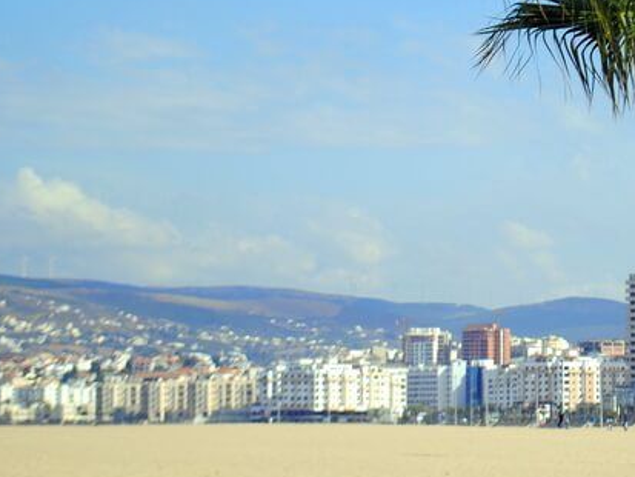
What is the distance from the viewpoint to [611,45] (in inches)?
406

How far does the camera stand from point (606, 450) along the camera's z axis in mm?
59622

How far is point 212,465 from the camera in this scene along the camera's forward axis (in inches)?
1629

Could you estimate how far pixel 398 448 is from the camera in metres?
59.6

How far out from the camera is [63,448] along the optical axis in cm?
5589

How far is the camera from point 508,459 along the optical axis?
48.3 m

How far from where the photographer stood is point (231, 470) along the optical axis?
3876 centimetres
